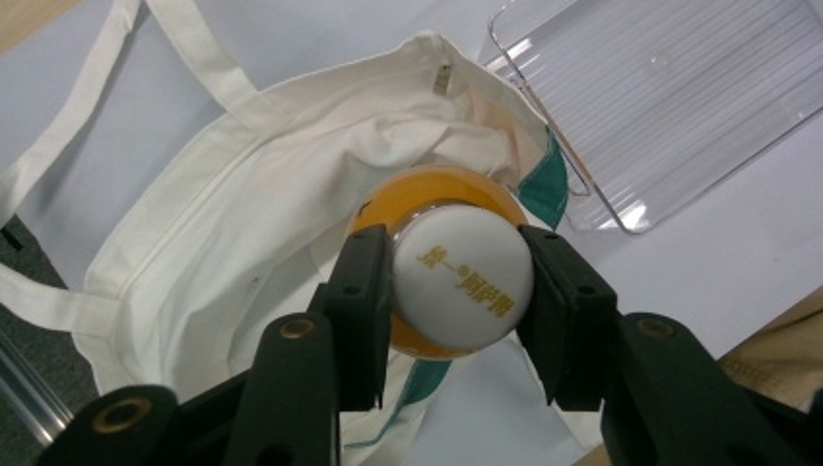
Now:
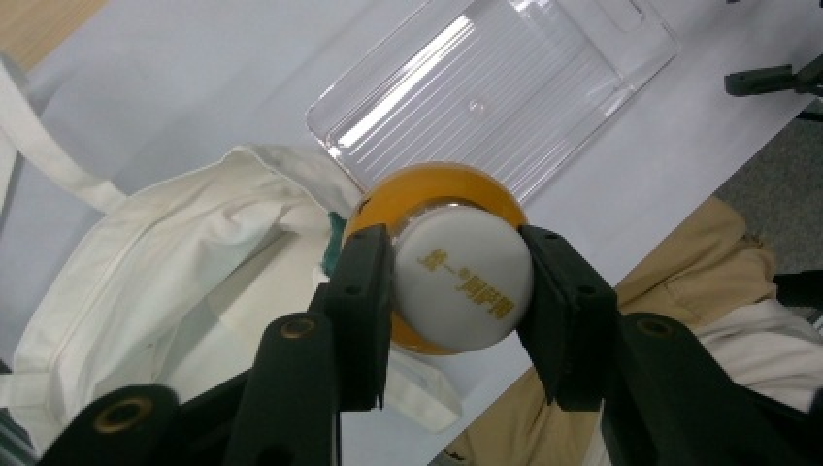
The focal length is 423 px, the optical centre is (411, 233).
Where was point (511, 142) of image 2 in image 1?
[694, 109]
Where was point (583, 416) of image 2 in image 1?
hidden
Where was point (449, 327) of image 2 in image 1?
moved
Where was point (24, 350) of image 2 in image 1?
[98, 268]
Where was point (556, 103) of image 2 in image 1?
[755, 69]
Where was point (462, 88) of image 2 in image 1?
[646, 36]
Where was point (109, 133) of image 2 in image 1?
[228, 35]
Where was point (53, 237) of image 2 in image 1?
[144, 147]
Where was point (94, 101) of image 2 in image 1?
out of view
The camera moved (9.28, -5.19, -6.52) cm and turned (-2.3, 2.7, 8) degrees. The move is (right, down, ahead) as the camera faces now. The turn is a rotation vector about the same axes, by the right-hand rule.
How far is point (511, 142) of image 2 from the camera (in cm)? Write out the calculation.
Same point in image 1: (694, 109)
Lens distortion: small
Without the rotation = (694, 109) rotated by (2.3, -2.7, -8) degrees = (649, 58)
Shift in x = 649 − 511 = 138 px
Pixels from centre = 649 − 411 = 238 px
Depth = (focal length × move right − pixels from centre × move ahead) ÷ shift = (423 × 9.28 − 238 × (-6.52)) ÷ 138 = (3925.44 − (-1551.76)) ÷ 138 = 5477.2 ÷ 138 = 39.7 cm
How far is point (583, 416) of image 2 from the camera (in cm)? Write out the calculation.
Same point in image 1: hidden, so can't triangulate
Depth ≈ 45.8 cm
